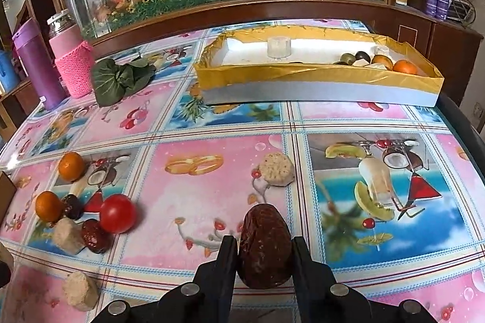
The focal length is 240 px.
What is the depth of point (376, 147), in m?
0.204
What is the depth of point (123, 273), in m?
0.147
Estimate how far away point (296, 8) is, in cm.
94.7
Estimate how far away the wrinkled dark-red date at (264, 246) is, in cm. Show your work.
Physical span: about 2.5 cm
Endpoints: (239, 246), (292, 246)
Apparent span = 292 - 239 = 53 px
Distance = focal length * physical span / apparent span = 240 * 2.5 / 53 = 11.3 cm
